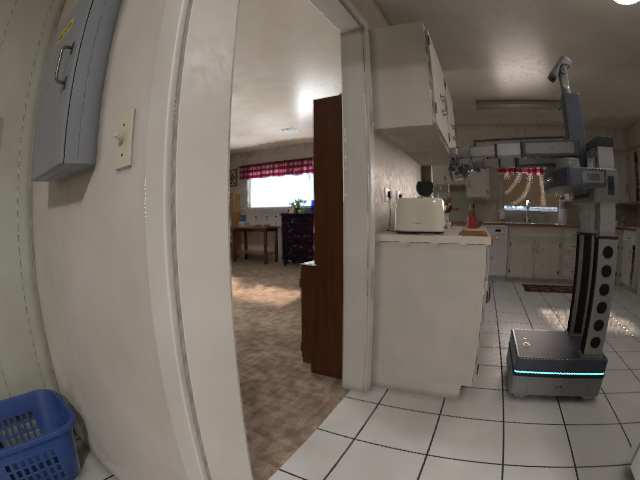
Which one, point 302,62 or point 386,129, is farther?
point 302,62

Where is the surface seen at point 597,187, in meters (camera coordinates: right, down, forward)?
(1.355, -0.256, 1.170)

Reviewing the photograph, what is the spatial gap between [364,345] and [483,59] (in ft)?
8.692

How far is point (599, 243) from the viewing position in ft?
3.962

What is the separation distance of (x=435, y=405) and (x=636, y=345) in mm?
1946

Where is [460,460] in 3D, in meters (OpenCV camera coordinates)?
(0.581, 0.911, 1.043)

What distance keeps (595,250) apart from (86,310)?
2120 millimetres

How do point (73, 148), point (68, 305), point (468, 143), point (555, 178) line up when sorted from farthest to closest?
1. point (468, 143)
2. point (555, 178)
3. point (68, 305)
4. point (73, 148)

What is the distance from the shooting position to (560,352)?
54.08 inches

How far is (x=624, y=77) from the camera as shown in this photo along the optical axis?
6.342ft

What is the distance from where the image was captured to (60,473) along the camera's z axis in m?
0.764

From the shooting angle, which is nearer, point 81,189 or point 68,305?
point 81,189

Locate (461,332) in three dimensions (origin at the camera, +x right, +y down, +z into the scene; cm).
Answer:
(72.2, 47.2, 150.9)

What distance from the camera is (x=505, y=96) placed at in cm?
320.0

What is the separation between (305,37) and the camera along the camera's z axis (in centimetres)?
227.2

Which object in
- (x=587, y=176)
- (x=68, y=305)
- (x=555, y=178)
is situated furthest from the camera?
(x=555, y=178)

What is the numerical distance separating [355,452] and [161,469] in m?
0.846

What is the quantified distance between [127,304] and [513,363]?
1820 mm

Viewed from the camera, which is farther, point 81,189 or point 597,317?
point 597,317

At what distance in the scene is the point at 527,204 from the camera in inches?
174.64

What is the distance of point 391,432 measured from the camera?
130.2 centimetres

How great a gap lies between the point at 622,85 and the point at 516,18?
1850 mm

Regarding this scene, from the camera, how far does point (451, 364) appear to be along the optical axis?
153.9 cm
